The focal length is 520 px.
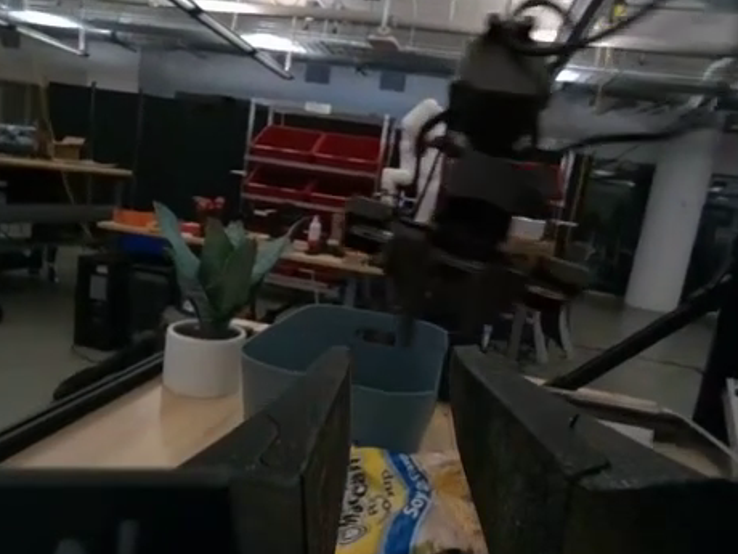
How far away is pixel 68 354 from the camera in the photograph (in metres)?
2.87

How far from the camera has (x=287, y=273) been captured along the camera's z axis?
10.000 ft

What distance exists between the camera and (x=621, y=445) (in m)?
0.07

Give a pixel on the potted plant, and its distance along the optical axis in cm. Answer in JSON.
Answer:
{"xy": [206, 312], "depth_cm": 65.4}

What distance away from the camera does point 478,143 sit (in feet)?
1.26

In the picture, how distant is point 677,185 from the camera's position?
4617 mm

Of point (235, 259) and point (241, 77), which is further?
point (241, 77)

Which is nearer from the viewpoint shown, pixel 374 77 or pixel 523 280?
pixel 523 280

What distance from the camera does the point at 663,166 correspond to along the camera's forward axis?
4.62 metres

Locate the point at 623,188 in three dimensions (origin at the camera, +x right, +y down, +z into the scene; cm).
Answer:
(226.2, -78.6, 464.6)

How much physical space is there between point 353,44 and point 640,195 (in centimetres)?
288.0

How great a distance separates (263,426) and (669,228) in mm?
5292

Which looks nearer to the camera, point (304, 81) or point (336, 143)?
point (336, 143)

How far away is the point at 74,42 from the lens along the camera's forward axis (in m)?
4.82

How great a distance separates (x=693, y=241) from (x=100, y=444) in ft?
16.97

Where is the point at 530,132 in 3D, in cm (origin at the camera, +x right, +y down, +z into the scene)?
(11.7, -10.5, 38.0)

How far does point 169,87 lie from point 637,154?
4.36 m

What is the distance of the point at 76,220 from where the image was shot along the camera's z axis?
358.7 centimetres
